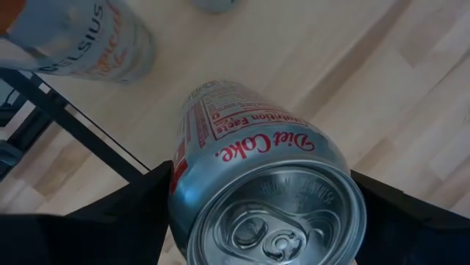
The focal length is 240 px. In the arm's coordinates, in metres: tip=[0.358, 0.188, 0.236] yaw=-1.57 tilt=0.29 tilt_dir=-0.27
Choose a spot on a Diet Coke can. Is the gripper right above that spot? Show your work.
Diet Coke can: at (261, 180)
Where the gripper would land: (258, 176)
Error right in the picture ≈ -0.007 m
Error up in the picture ≈ 0.009 m
Picture right, in the arm's axes = (cos(yaw), sin(yaw)) = (cos(-1.57), sin(-1.57)) = (0.001, -1.000)
Picture up, in the arm's axes = (-sin(yaw), cos(yaw)) = (1.000, 0.001)
Move = error right × picture right + error up × picture up = -0.007 × (0.001, -1.000) + 0.009 × (1.000, 0.001) = (0.009, 0.007) m
Target = tip + move = (0.358, 0.188) + (0.009, 0.007) = (0.367, 0.195) m
Length of the move = √(0.009² + 0.007²) = 0.011 m
Lined up (within 0.02 m)? 0.011 < 0.02, so yes
